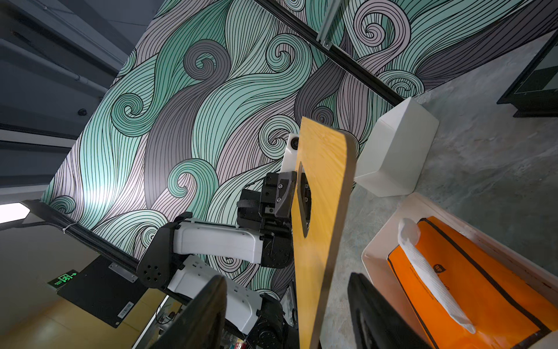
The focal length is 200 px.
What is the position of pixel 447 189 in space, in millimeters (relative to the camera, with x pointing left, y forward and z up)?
(-292, 350, -29)

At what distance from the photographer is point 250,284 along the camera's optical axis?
2.554 ft

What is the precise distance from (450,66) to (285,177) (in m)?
0.568

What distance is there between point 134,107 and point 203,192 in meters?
0.394

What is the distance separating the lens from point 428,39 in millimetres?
513

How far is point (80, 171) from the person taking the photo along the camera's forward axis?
73.5cm

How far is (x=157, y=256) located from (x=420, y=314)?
17.14 inches

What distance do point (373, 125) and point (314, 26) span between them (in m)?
0.419

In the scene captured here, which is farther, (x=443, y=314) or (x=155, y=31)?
(x=155, y=31)

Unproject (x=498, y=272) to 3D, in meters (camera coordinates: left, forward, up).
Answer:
(-0.192, 0.175, -0.084)

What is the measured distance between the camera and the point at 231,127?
0.763 meters

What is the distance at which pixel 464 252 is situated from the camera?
0.669 ft

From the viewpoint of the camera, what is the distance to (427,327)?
0.200 meters

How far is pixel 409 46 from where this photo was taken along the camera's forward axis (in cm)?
56.3

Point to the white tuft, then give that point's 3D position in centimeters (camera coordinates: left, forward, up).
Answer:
(422, 259), at (-14.7, 20.8, -8.7)

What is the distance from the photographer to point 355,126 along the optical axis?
31.34 inches

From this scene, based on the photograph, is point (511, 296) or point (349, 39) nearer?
point (511, 296)

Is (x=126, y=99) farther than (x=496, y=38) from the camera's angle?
Yes
